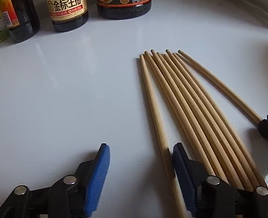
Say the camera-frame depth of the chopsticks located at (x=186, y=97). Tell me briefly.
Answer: 16 cm from the camera.
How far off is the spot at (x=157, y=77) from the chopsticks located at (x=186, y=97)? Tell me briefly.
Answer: That's roughly 4 cm.
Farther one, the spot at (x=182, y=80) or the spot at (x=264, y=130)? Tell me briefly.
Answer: It would be the spot at (x=182, y=80).
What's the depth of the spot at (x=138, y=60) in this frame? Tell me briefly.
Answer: About 20 cm from the camera.
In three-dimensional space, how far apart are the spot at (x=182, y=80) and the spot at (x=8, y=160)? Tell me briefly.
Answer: Looks like 19 cm.
